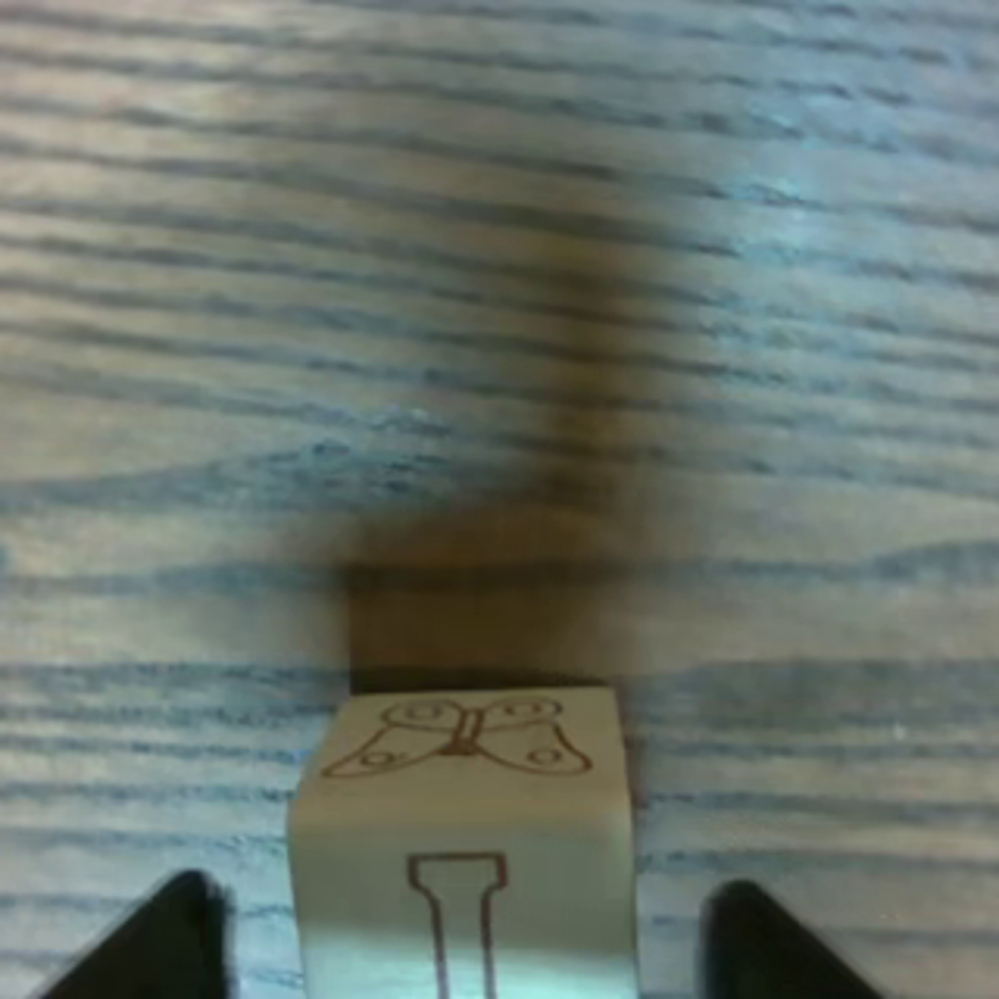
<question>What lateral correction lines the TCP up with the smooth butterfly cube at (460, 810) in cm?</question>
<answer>0.2 left</answer>
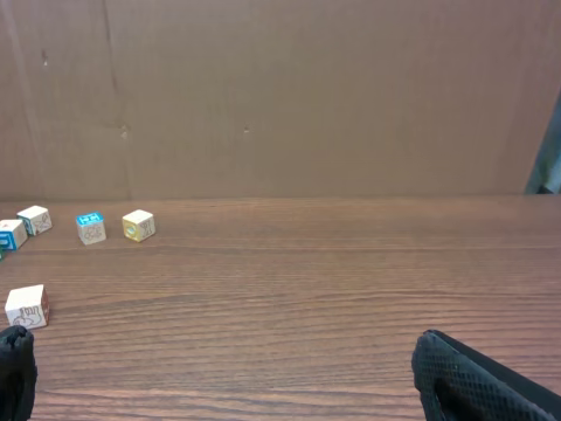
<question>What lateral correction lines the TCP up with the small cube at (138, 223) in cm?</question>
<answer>12.7 left</answer>
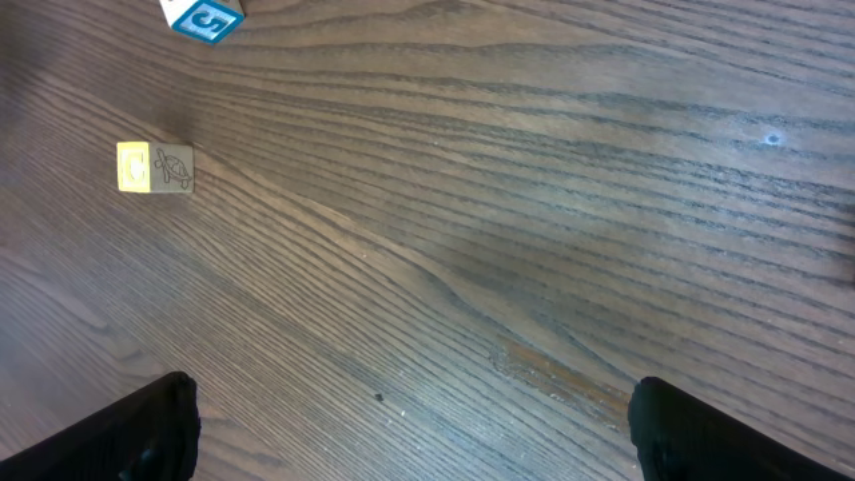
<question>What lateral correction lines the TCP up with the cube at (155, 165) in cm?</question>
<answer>16.0 left</answer>
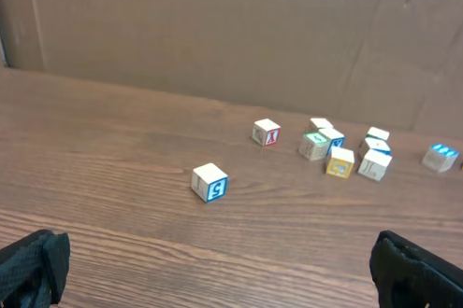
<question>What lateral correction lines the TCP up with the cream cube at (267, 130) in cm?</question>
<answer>8.9 right</answer>
